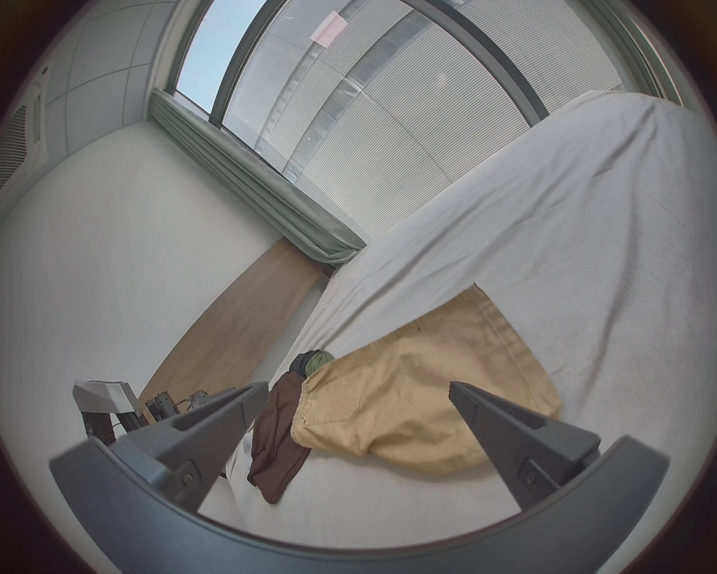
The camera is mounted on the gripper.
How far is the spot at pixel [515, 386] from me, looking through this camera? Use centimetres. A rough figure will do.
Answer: About 16 cm.
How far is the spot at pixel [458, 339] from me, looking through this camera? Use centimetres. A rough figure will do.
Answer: About 28 cm.
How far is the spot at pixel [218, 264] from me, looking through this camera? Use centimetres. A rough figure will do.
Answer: About 101 cm.
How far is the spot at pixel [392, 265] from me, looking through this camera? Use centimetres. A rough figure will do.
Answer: About 71 cm.
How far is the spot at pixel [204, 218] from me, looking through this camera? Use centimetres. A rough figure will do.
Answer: About 106 cm.
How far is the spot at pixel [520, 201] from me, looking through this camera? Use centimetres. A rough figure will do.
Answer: About 35 cm.
